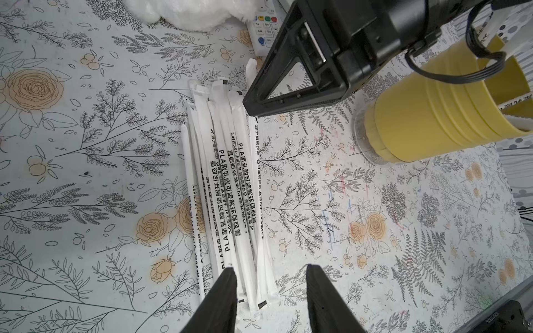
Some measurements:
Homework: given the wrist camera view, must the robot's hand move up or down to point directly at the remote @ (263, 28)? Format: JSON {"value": "up"}
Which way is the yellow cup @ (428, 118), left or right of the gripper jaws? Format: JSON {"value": "right"}
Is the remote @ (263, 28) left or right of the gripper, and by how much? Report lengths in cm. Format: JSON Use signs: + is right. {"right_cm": -0.8}
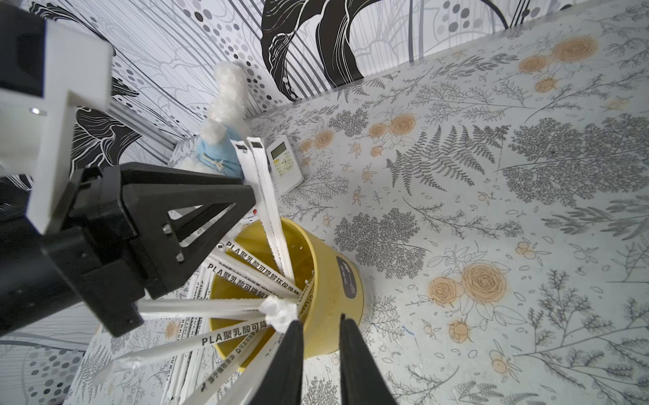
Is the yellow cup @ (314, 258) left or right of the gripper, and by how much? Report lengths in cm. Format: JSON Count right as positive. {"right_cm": -0.7}
